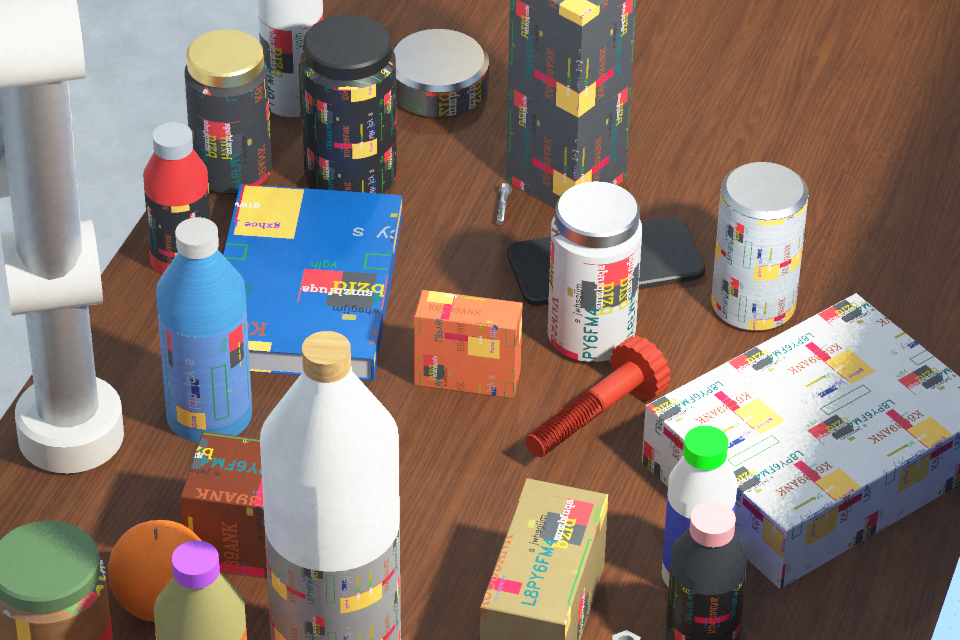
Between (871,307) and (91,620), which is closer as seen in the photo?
(91,620)

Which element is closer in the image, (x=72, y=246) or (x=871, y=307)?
(x=72, y=246)

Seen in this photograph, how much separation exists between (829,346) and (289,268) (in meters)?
0.427

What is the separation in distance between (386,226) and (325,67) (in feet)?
0.447

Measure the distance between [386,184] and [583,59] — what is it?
0.703 ft

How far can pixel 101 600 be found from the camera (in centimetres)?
199.4

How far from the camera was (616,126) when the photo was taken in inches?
94.62

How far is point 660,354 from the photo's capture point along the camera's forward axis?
2.242 m

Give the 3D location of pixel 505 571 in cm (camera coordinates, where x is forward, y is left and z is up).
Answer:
(203.7, -1.7, -17.0)

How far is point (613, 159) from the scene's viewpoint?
2425 millimetres

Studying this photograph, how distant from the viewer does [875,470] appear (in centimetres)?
213.1

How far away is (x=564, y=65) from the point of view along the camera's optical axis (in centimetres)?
232.6

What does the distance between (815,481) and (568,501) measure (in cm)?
18.0

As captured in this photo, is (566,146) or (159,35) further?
(159,35)

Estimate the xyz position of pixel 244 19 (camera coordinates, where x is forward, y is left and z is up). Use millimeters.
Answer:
(3942, 309, 394)

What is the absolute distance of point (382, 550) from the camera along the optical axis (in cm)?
193.7

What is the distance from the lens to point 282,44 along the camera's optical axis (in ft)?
8.047
